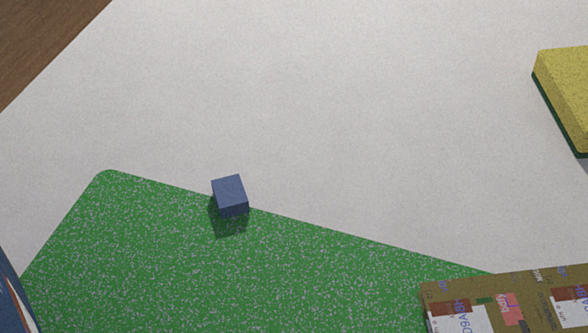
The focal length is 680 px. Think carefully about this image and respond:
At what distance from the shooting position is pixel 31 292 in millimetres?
467

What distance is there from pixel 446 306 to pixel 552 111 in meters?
0.22

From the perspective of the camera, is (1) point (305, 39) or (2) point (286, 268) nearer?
(2) point (286, 268)

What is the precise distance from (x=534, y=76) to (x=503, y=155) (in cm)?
9.9

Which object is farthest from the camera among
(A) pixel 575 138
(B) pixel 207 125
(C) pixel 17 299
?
(B) pixel 207 125

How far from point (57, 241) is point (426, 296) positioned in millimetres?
264

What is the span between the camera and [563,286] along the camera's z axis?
0.45 metres

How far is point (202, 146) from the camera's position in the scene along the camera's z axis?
0.56m

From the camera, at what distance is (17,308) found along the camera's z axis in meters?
0.36

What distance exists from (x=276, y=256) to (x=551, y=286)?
0.18m

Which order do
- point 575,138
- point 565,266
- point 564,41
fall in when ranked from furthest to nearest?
point 564,41
point 575,138
point 565,266

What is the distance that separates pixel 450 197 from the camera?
20.27 inches

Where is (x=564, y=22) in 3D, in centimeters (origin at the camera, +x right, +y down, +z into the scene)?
(26.0, -13.8, 65.7)

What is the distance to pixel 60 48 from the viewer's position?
1.66 metres

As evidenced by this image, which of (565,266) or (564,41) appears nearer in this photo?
(565,266)

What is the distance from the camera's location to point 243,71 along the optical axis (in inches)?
24.42

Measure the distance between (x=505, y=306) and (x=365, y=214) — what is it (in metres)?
0.12

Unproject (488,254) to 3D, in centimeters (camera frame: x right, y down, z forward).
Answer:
(13.6, 6.2, 47.9)

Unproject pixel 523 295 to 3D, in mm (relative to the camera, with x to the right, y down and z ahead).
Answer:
(148, 83, 443)

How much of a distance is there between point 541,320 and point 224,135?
0.28 meters

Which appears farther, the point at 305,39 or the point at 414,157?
the point at 305,39

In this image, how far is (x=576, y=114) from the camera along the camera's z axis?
1.740 feet

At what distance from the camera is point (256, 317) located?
449 millimetres
